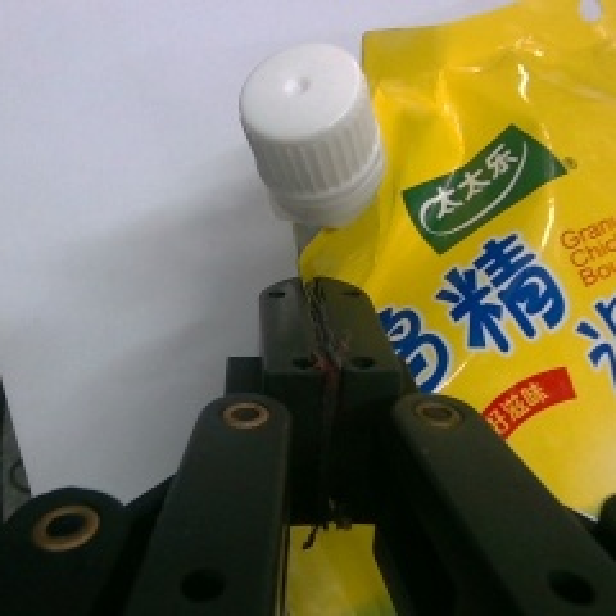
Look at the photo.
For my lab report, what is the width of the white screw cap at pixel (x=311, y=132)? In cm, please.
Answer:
2
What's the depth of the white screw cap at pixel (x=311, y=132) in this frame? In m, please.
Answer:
0.09
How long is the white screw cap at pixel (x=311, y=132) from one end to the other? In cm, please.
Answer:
3
